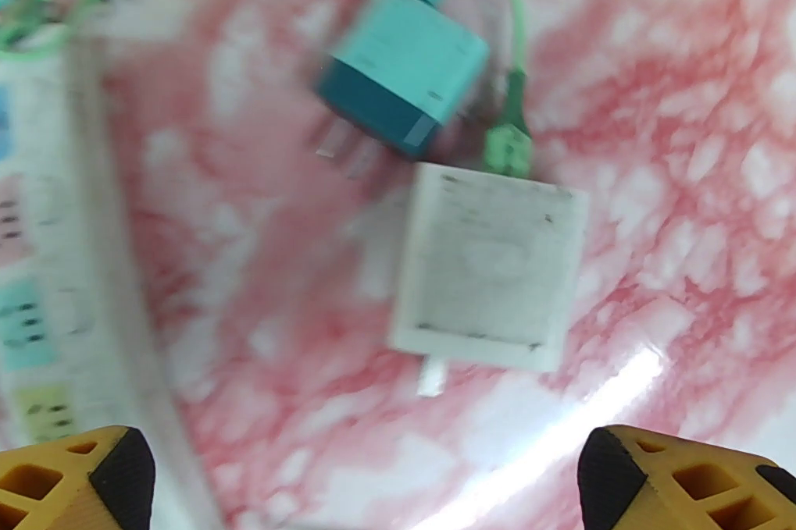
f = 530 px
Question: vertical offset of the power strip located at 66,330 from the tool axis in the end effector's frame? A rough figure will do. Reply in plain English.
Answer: Move the gripper 4 cm down.

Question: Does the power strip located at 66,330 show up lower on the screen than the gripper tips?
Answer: No.

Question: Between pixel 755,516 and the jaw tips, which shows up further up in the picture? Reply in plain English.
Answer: In the picture, the jaw tips appear further up.

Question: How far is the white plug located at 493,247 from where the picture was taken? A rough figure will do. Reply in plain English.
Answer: I'd say 15 cm.

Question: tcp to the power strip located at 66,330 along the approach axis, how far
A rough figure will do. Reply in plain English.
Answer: 7 cm or so.

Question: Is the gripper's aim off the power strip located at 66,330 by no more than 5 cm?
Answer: No.

